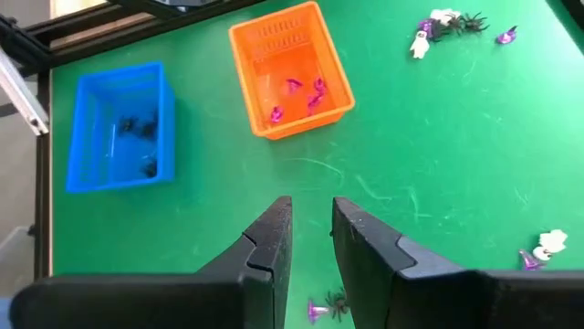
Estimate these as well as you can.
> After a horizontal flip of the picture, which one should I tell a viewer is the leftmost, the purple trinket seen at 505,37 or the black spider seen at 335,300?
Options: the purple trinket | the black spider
the purple trinket
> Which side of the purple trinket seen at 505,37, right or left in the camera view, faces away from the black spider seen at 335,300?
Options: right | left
right
